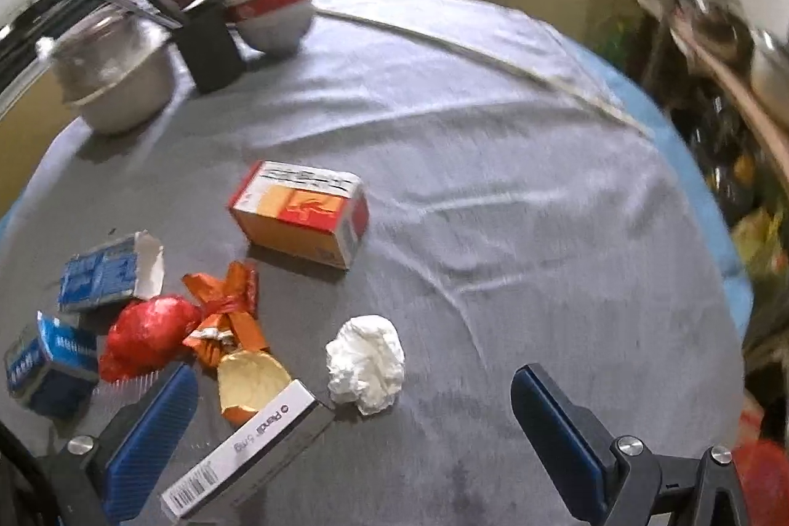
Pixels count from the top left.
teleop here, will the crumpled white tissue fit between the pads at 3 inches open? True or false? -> True
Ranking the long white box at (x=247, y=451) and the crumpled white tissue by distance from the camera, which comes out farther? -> The crumpled white tissue
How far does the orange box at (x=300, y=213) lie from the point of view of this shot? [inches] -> 9.2 inches
